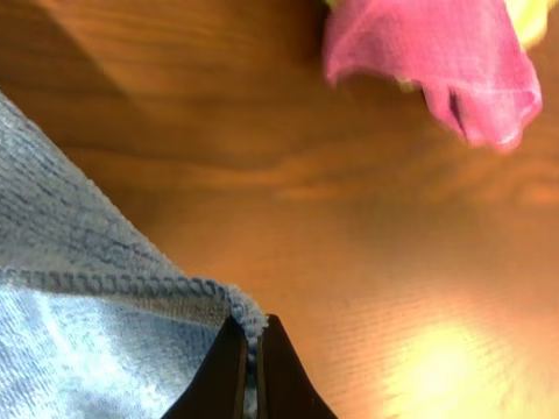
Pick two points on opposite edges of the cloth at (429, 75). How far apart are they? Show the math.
Actual size ≈ 12.5 cm
Edges: (326, 75), (535, 75)
Apparent size = 535 − 326 = 209 px
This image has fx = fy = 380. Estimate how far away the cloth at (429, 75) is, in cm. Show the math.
Depth = focal length × actual size ÷ apparent size = 380 × 12.5 ÷ 209 = 22.7 cm
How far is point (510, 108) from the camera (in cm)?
22.3
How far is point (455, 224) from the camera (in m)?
0.284
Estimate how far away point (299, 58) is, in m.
0.223
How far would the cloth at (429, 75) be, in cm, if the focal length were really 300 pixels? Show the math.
Depth = focal length × actual size ÷ apparent size = 300 × 12.5 ÷ 209 = 17.9 cm
